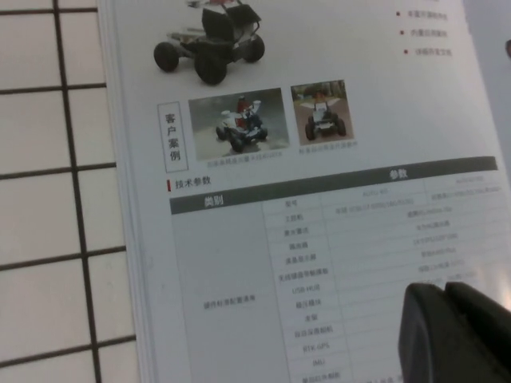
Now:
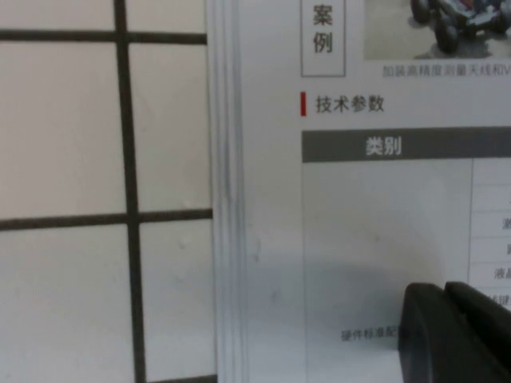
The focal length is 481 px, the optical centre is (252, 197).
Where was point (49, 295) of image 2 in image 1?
[41, 300]
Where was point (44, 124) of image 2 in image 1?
[35, 211]
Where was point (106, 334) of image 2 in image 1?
[73, 320]
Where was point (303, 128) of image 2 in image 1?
[170, 197]
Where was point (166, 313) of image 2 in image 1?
[106, 304]
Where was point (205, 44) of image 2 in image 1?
[115, 166]
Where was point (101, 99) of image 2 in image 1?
[64, 196]
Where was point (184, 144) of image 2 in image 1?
[108, 213]
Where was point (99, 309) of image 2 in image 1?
[68, 306]
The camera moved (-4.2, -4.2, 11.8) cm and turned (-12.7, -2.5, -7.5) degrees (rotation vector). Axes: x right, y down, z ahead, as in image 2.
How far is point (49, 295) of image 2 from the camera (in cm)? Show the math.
Match in image 1: (41, 300)
Lens distortion: small
With the camera's turn undone = (41, 300) rotated by (12.7, 2.5, 7.5) degrees = (64, 165)
Parallax in y = 165 − 295 = -130 px
Pixels from centre = 165 − 197 = -32 px
Depth = (focal length × move down − pixels from centre × move ahead) / parallax = (481 × (-4.2) − (-32) × 11.8) / (-130) = (-2020.2 − (-377.6)) / (-130) = -1642.6 / (-130) = 12.6 cm
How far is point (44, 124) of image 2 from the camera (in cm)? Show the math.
Match in image 1: (35, 211)
Lens distortion: small
With the camera's turn undone = (35, 211) rotated by (12.7, 2.5, 7.5) degrees = (62, 77)
Parallax in y = 77 − 124 = -47 px
Pixels from centre = 77 − 197 = -120 px
Depth = (focal length × move down − pixels from centre × move ahead) / parallax = (481 × (-4.2) − (-120) × 11.8) / (-47) = (-2020.2 − (-1416)) / (-47) = -604.2 / (-47) = 12.9 cm
